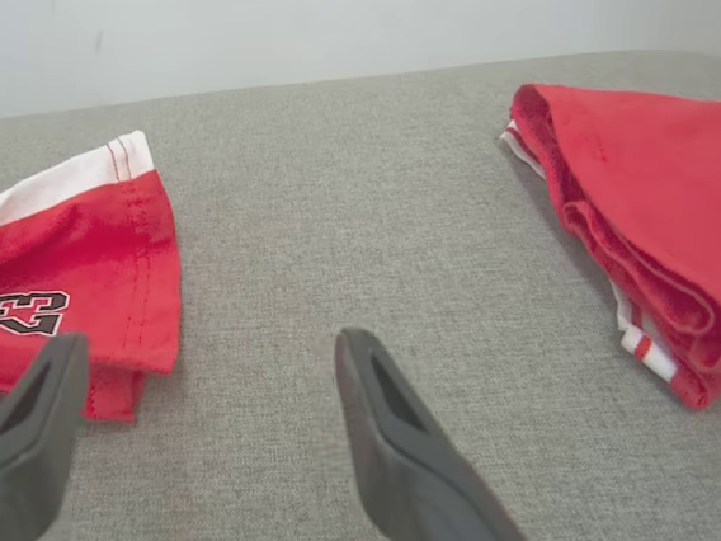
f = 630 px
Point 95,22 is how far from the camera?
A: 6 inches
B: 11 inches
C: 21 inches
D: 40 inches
C
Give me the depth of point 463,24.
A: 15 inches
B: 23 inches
B
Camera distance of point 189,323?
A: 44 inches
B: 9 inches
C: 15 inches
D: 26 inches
B
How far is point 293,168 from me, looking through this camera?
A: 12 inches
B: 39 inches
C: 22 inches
A
